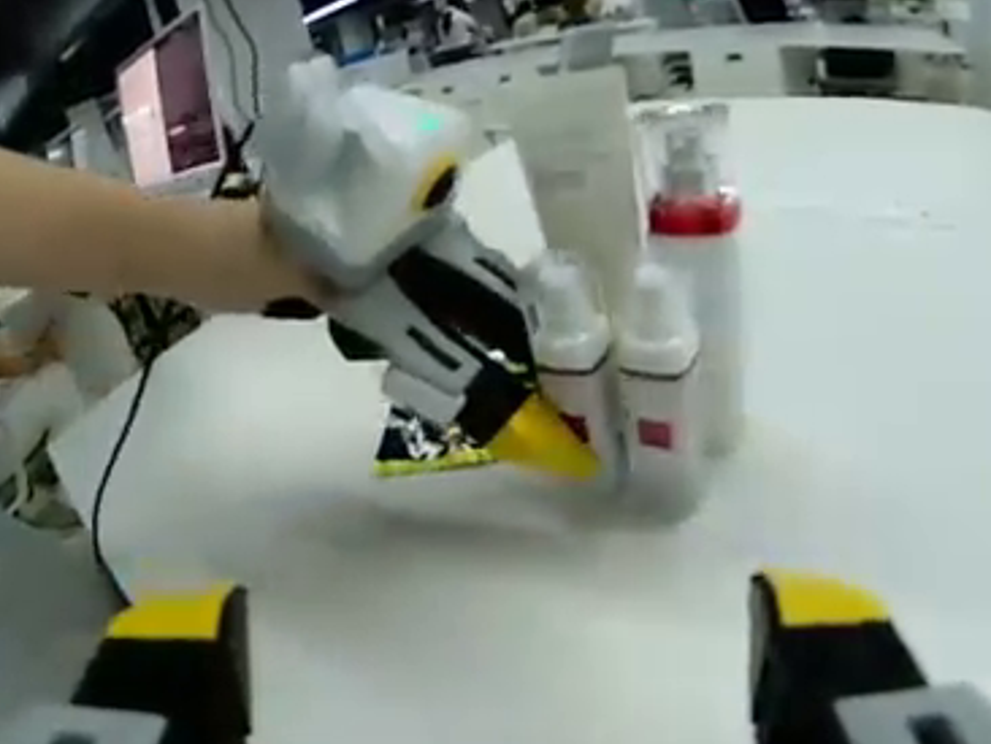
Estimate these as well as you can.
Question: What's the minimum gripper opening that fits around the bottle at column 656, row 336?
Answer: 3.0 cm

